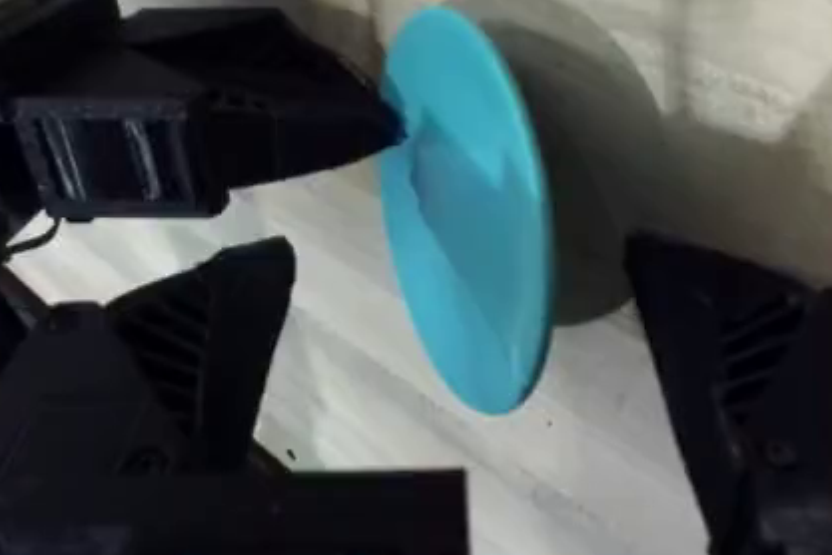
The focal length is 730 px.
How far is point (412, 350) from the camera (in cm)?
30.5
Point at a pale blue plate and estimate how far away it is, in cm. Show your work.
Pixel: (465, 182)
Edges: (434, 8), (501, 412)
Size in pixels = √((501 − 434)² + (412 − 8)²) = 410 px
Real size ≈ 10.9 cm
Depth = focal length × real size ÷ size in pixels = 730 × 10.9 ÷ 410 = 19.4 cm
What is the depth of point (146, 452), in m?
0.117
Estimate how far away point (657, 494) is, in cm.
24.6
